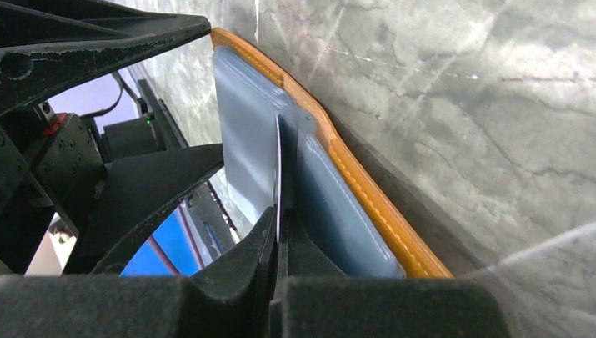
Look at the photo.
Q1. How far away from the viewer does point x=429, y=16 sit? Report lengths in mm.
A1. 78

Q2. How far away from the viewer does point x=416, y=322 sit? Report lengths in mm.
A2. 31

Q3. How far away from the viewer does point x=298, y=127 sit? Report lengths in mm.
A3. 127

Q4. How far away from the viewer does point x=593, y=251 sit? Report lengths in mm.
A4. 64

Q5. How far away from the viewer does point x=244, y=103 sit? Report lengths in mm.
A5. 159

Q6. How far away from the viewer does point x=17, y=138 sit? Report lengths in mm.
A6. 173

